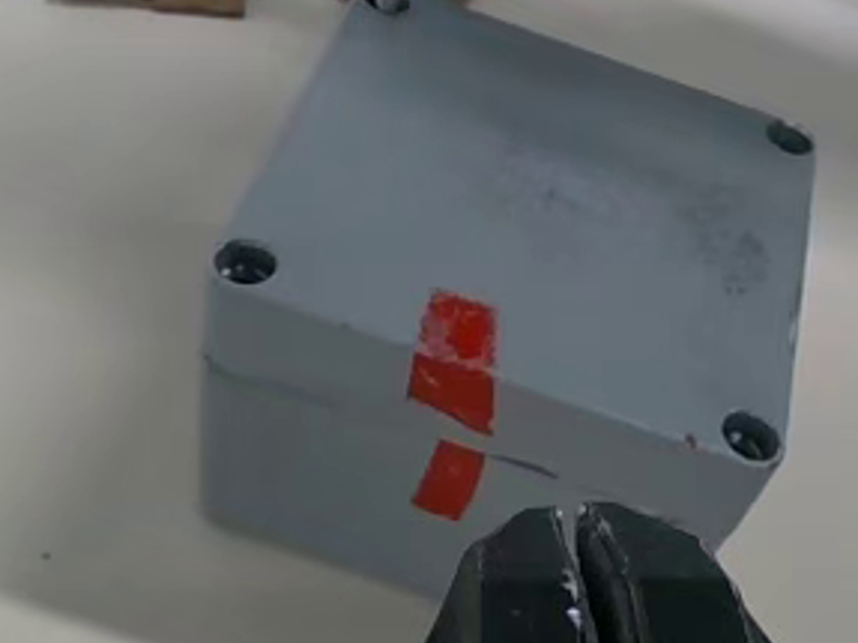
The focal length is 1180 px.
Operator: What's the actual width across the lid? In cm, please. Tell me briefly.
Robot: Measured across, the lid comes to 7.1 centimetres.
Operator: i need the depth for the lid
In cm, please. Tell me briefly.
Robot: From the viewpoint of this photo, the lid is 14.8 centimetres away.
